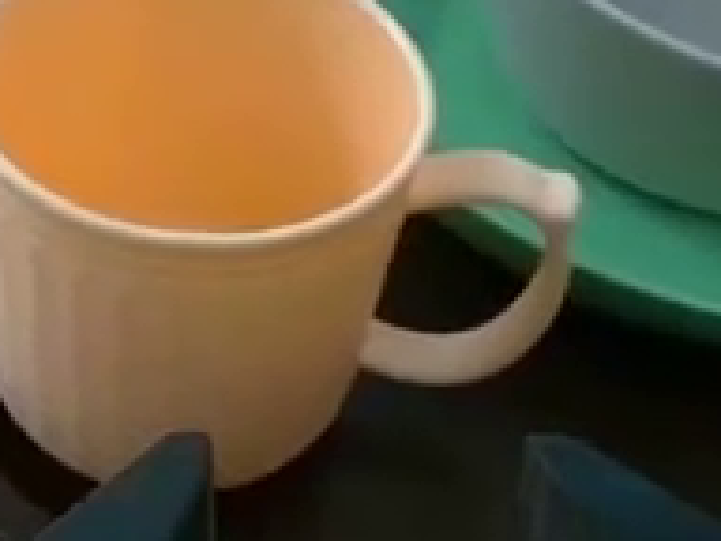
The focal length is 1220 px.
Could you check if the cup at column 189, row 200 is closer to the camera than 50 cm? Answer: Yep
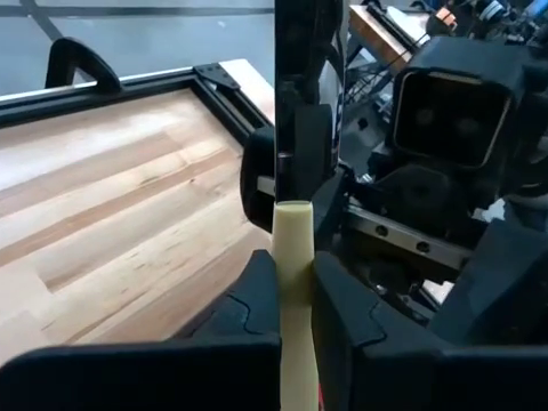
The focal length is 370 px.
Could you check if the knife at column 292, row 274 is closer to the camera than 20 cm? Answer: Yep
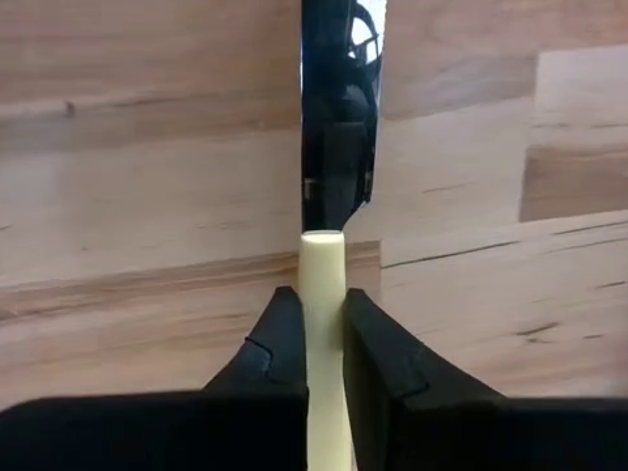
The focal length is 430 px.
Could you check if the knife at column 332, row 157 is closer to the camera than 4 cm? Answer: Nope
